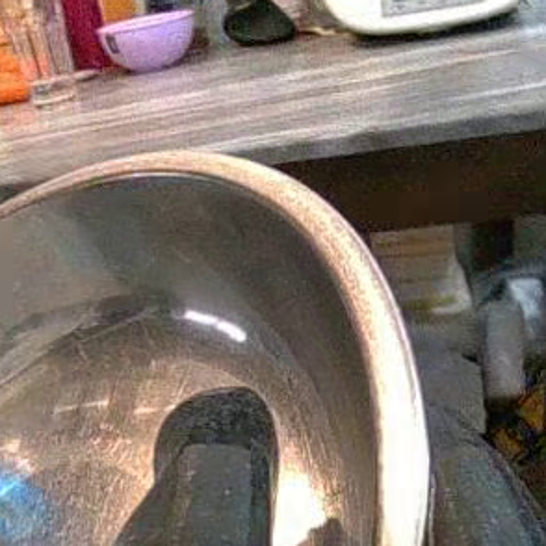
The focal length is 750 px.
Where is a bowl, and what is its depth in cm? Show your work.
Position in the image: (153, 41)
Edges: (109, 52), (192, 33)
Span in pixels = √((192 − 109)² + (52 − 33)²) = 85 px
Physical span ≈ 11.7 cm
Depth = focal length × physical span / span in pixels = 750 × 11.7 / 85 = 103.2 cm
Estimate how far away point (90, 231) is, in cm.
15.5
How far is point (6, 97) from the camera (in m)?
1.005
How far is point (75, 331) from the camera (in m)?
0.170
